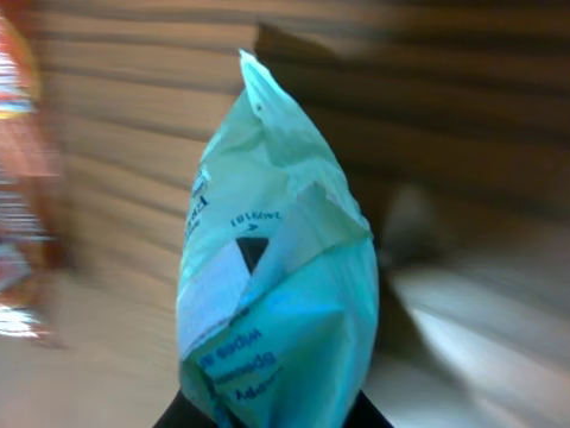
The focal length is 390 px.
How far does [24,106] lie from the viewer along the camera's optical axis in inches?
4.04

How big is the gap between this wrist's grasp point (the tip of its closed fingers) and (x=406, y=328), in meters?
0.04

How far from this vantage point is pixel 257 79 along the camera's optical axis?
2.95 inches

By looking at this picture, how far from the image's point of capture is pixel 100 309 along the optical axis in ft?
0.46

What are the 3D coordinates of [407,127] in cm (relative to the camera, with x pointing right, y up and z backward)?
(2.3, 1.6, -7.4)

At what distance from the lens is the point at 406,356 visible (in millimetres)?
99

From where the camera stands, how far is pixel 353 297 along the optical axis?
0.06 metres

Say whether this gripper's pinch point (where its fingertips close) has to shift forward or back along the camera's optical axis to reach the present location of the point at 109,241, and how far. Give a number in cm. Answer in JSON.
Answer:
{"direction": "forward", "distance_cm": 2.5}

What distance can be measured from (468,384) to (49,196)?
13.3 cm

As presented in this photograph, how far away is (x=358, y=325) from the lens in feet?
0.20

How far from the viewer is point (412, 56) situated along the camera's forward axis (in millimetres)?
68

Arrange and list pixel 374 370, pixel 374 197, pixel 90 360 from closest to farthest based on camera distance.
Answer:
pixel 374 197
pixel 374 370
pixel 90 360

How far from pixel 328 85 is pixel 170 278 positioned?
0.08 m

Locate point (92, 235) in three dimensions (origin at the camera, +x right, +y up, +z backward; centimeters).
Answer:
(-6.3, -0.7, -12.2)

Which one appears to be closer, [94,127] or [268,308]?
[268,308]

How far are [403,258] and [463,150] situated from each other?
0.03 m

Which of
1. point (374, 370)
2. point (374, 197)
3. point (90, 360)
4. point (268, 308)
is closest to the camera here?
point (268, 308)

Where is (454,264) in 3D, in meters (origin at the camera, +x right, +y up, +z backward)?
(0.035, -0.011, -0.083)

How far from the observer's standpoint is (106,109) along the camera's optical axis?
0.10 m

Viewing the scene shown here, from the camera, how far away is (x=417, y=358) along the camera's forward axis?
9.8cm

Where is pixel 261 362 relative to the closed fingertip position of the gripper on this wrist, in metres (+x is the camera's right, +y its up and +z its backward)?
(0.004, 0.013, 0.040)

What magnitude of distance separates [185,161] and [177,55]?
2.5cm

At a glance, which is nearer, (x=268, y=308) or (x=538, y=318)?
(x=268, y=308)

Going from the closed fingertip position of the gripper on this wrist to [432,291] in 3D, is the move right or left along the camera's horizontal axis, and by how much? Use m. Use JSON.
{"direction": "right", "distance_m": 0.040}

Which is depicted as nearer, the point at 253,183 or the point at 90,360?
the point at 253,183

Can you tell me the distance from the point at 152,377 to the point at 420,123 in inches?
5.43
